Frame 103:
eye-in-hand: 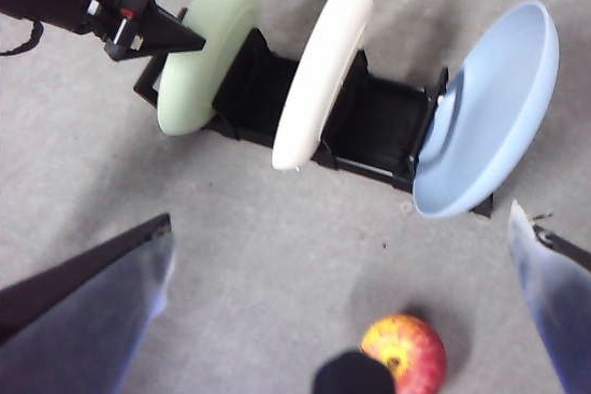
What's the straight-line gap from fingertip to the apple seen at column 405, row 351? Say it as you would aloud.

Twenty-eight centimetres.

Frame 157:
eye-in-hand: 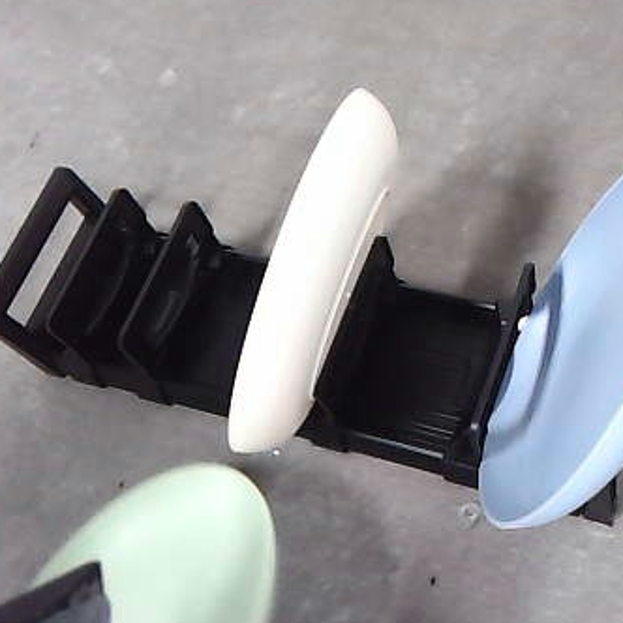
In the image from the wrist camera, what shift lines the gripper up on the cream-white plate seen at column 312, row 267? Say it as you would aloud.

Left: four centimetres, then up: zero centimetres.

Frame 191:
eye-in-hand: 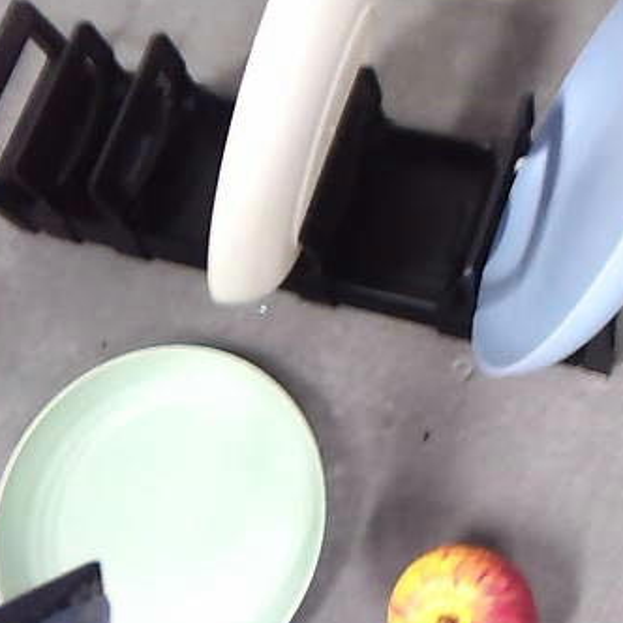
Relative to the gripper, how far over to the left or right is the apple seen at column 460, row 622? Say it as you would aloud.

Right: two centimetres.

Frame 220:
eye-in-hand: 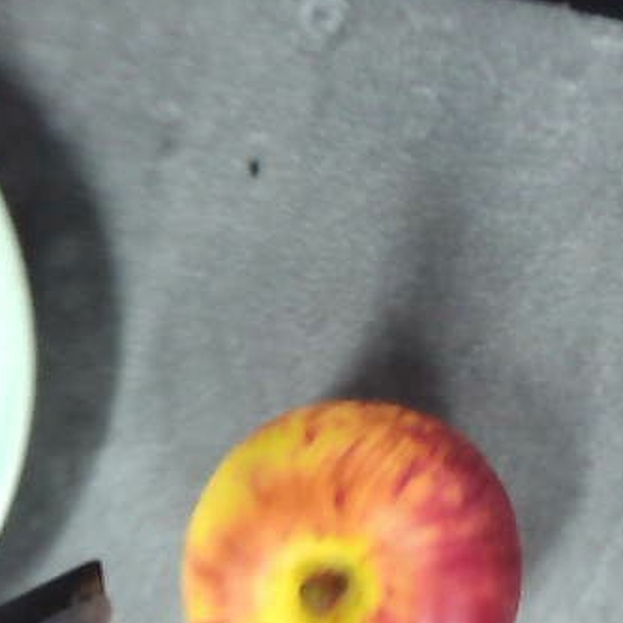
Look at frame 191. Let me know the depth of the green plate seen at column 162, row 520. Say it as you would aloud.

Forty-nine centimetres.

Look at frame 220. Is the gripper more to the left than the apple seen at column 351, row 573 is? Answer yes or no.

No.

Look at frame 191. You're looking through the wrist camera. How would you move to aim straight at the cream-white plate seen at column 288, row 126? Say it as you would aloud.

Left: five centimetres, then up: six centimetres.

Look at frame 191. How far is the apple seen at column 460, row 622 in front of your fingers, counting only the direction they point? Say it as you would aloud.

Twenty-one centimetres.

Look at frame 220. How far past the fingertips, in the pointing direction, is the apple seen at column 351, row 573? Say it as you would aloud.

Two centimetres.

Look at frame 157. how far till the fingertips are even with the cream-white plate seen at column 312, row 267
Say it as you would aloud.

Twenty-five centimetres.

